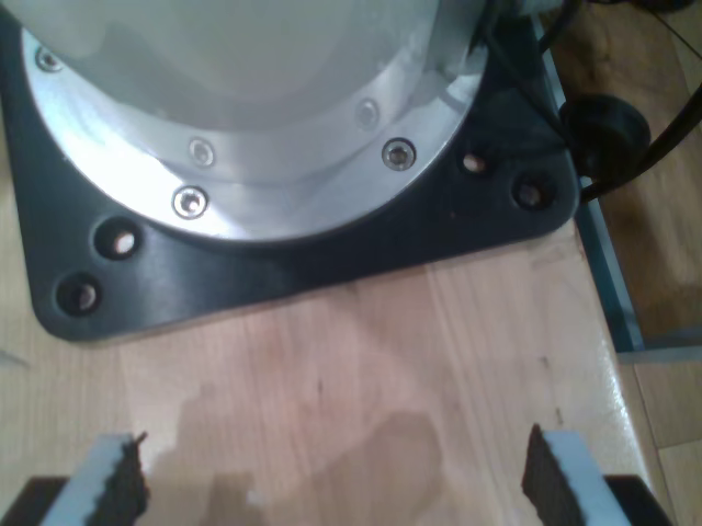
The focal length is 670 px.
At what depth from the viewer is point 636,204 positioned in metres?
0.919

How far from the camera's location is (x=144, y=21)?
0.102m

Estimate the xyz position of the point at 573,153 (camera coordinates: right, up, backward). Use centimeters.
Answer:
(6.1, 3.1, -18.5)

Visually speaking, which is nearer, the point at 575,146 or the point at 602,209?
the point at 575,146

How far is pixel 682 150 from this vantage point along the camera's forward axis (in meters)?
0.927

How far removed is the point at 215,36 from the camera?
107 millimetres

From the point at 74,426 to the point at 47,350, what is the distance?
0.071 feet

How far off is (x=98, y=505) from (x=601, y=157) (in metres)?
0.150

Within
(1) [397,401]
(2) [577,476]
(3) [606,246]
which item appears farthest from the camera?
(3) [606,246]

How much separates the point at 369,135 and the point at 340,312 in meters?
0.048

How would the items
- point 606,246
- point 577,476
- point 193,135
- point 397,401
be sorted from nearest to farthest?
point 577,476 < point 193,135 < point 397,401 < point 606,246

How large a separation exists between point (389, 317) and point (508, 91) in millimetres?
71

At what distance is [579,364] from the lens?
18.0cm

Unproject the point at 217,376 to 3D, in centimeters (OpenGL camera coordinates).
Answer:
(-3.6, -2.9, -17.9)

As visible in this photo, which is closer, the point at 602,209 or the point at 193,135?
the point at 193,135

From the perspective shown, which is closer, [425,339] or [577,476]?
[577,476]

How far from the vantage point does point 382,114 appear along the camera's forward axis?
167mm

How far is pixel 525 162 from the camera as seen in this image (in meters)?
0.184

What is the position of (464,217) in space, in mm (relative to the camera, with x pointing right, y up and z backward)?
(30, 14, -181)

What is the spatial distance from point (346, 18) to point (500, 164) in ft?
0.265

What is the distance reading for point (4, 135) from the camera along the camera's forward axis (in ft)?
0.612

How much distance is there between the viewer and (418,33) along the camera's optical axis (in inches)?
5.62

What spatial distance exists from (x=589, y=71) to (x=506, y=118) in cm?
87.8
